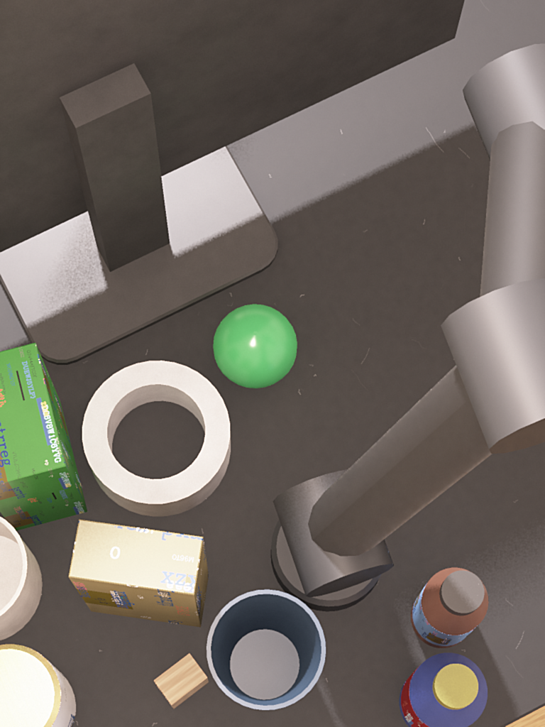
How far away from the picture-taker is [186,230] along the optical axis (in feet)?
4.269

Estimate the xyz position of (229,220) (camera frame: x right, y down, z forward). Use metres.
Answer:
(-0.036, -0.119, 1.304)

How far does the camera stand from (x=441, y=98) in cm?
135.2

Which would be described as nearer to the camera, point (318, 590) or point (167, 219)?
point (318, 590)

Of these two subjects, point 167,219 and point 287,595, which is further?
point 167,219

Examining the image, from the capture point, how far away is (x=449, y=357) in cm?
128.3

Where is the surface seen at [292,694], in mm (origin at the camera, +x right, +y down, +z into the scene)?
(15, 240, 1136)

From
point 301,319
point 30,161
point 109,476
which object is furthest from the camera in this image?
point 301,319

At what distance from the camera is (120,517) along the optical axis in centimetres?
124.0

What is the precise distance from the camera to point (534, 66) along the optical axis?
93.1 centimetres

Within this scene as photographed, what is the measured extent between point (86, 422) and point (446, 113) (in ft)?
1.360

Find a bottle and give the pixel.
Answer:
(443, 693)

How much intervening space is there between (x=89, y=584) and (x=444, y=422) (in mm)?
316

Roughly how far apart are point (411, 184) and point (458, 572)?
14.76 inches

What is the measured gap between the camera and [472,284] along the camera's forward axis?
130.2 centimetres

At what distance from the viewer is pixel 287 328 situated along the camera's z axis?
123.1 centimetres

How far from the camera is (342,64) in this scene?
121.4 cm

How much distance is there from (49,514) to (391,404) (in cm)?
28.7
